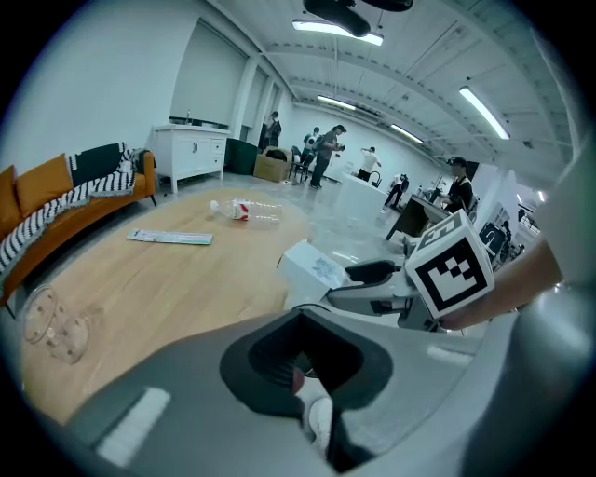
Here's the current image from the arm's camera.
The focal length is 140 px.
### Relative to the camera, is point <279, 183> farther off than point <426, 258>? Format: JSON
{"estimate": true}

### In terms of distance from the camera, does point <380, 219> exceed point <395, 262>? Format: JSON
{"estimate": true}

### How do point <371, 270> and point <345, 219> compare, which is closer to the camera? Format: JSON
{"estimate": "point <371, 270>"}

